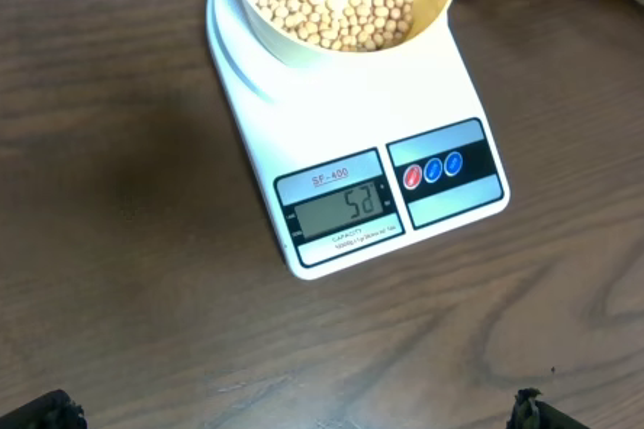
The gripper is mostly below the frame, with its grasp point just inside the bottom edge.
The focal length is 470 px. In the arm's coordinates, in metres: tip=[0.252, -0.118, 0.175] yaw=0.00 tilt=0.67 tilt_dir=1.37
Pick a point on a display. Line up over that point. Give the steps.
Display: at (338, 209)
Going straight down, the gripper lands at: (248, 378)
Offset right in the image ≈ 0.048 m
Offset up in the image ≈ 0.098 m
Image right, in the arm's axes = (cos(yaw), sin(yaw)) = (cos(0.00), sin(0.00)) = (1.000, 0.000)
Image up, in the arm's axes = (-sin(yaw), cos(yaw)) = (0.000, 1.000)
Move = offset right · image right + offset up · image up = 0.048 · (1.000, 0.000) + 0.098 · (0.000, 1.000) = (0.048, 0.098) m
New position = tip + move = (0.252, -0.118) + (0.048, 0.098) = (0.300, -0.020) m
Distance to move = √(0.048² + 0.098²) = 0.109 m
Lined up to begin with (within 0.02 m)? 0.109 ≥ 0.02, so no
